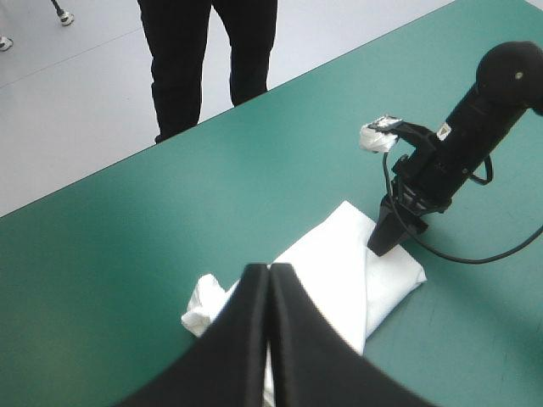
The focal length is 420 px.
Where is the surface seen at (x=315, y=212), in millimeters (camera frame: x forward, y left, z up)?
(591, -67, -42)

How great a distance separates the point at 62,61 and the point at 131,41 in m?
0.374

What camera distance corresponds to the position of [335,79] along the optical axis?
2.436 ft

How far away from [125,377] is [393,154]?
1.533ft

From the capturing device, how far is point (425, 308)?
1.625 feet

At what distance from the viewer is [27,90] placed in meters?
2.123

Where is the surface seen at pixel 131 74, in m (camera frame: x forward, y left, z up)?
(2.094, 0.679, 0.540)

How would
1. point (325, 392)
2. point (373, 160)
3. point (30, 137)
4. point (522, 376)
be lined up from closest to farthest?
point (325, 392)
point (522, 376)
point (373, 160)
point (30, 137)

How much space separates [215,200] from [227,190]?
0.082 feet

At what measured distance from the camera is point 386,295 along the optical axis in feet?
1.658

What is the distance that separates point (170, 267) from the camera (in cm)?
57.1

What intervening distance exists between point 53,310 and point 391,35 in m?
0.719

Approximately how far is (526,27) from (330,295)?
61.5cm

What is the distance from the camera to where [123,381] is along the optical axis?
0.492 metres

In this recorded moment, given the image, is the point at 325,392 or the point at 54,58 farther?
the point at 54,58

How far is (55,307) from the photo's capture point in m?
0.560

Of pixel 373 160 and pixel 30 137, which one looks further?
pixel 30 137

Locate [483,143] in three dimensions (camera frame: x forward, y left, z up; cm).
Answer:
(41.3, -21.0, 3.8)

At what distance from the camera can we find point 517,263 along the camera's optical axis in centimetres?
51.3

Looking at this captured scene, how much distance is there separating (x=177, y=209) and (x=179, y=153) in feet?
0.356

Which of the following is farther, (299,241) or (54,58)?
(54,58)

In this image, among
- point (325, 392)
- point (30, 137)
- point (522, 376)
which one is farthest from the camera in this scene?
point (30, 137)

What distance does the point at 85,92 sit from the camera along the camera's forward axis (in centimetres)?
205.5
